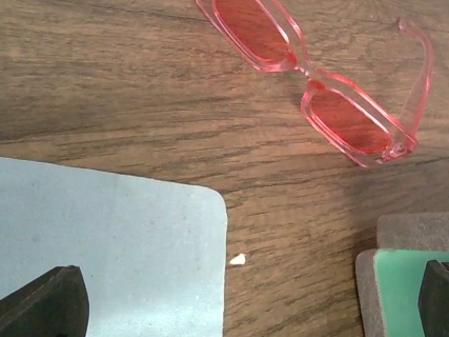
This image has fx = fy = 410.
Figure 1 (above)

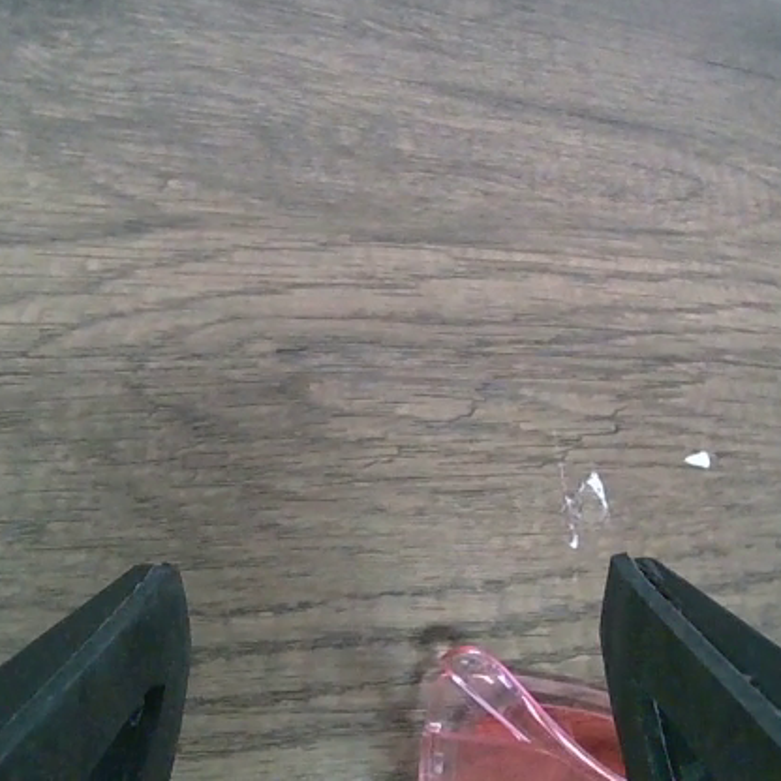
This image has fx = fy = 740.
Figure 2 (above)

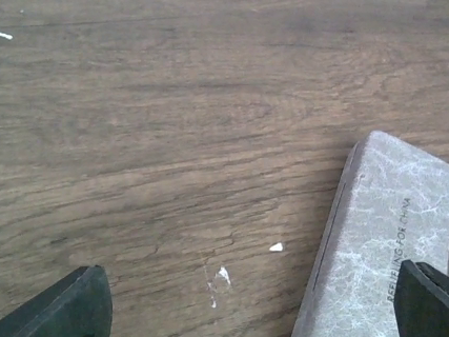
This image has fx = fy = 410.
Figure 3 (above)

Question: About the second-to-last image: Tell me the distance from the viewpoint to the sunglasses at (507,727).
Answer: 6.8 inches.

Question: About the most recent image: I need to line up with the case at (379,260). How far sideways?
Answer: Right 2.7 inches.

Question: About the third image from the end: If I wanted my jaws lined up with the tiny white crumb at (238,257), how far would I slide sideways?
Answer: Left 0.3 inches.

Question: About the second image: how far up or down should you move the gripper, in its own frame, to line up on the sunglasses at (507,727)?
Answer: Down 3.3 inches.

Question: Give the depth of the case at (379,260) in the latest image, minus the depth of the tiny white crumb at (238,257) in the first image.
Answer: 1.2 inches.

